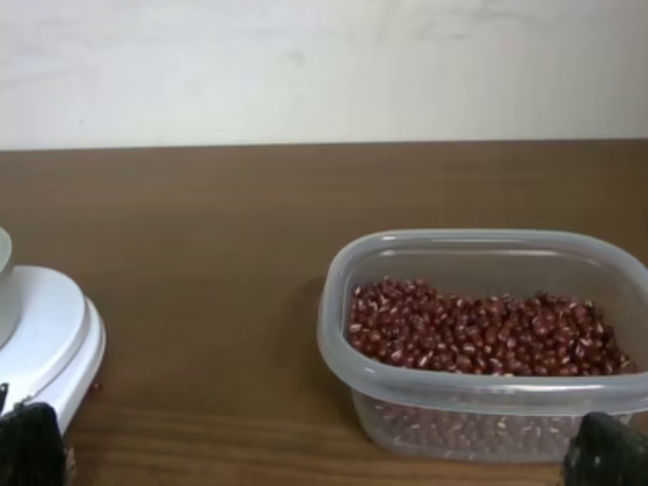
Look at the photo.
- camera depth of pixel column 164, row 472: 26.6 centimetres
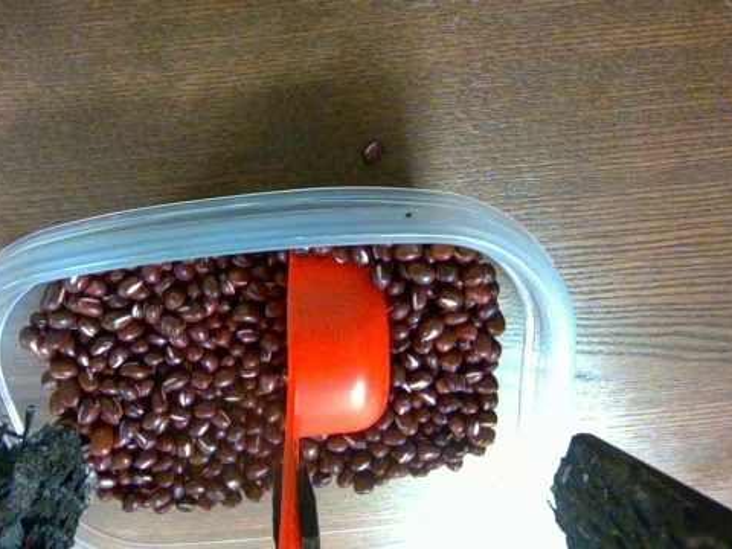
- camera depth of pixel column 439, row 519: 25.3 centimetres
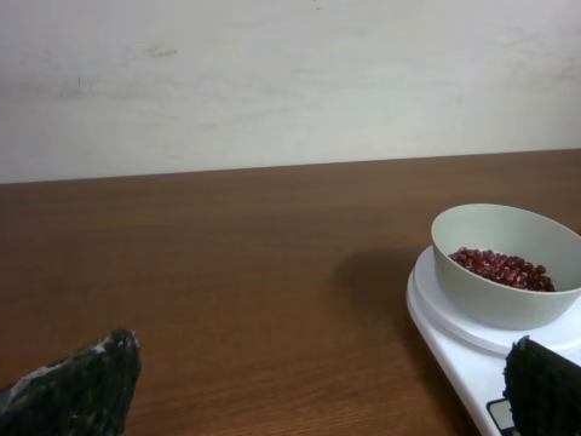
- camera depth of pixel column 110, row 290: 37.8 centimetres
